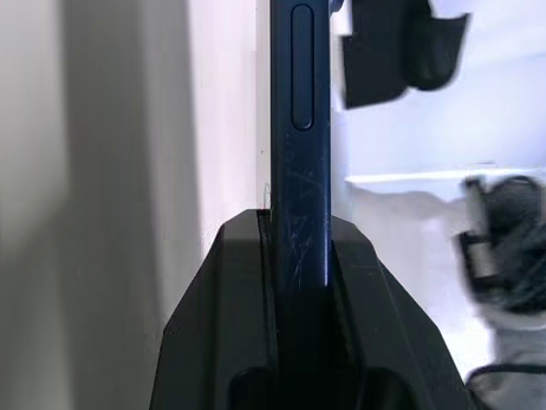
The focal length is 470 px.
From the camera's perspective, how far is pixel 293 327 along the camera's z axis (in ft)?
0.223

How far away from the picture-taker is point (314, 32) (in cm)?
6.9

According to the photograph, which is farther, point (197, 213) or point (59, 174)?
point (197, 213)

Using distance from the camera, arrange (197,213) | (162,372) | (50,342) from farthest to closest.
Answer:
(197,213)
(50,342)
(162,372)

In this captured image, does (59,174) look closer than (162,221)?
Yes

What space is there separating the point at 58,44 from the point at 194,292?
58 mm

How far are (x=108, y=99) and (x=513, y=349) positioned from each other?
0.301 metres

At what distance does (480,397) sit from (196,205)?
11.07 inches

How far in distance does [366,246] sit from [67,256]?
56 mm

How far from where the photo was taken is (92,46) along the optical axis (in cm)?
10.0

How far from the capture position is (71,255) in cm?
8.9

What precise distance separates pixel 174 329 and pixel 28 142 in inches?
1.73

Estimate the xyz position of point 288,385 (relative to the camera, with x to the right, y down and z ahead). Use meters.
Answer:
(0.002, 0.026, 0.068)

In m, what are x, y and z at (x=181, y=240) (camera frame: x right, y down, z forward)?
(-0.028, 0.011, 0.143)

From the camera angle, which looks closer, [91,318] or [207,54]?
[91,318]

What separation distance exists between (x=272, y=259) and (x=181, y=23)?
0.110m

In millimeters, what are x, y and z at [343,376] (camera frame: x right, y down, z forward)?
(9, 23, 63)

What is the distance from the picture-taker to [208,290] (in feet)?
0.238

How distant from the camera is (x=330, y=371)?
0.068m

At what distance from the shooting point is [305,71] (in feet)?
0.225

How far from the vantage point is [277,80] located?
0.225 ft

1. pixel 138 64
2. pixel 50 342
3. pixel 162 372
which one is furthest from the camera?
pixel 138 64

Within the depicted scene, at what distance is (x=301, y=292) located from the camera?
0.068 meters
